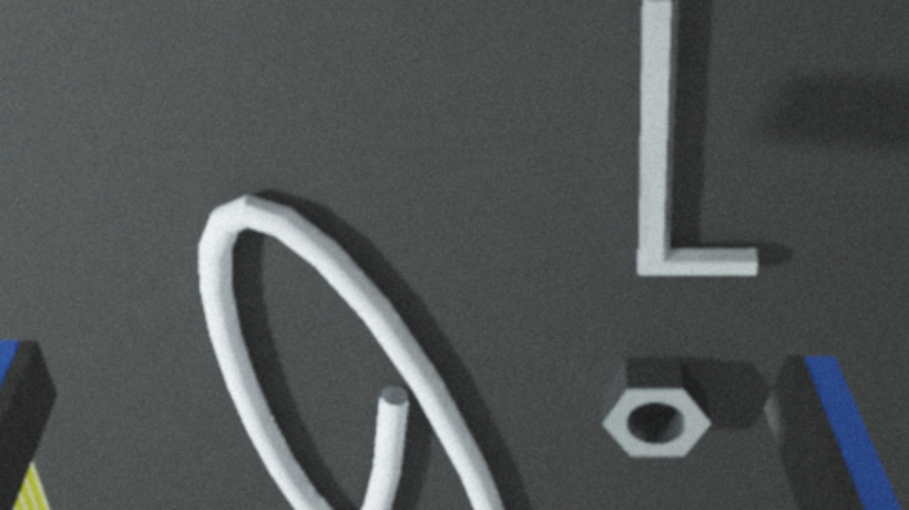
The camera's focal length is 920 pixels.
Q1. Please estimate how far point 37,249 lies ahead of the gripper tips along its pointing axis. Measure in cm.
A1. 7.4

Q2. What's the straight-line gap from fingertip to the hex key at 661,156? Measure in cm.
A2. 7.1

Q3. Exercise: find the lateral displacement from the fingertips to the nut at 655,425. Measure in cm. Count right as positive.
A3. 5.3

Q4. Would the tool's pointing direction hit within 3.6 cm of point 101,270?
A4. nope

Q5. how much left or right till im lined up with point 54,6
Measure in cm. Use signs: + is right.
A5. -6.9

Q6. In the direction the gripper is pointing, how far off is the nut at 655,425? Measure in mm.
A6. 45

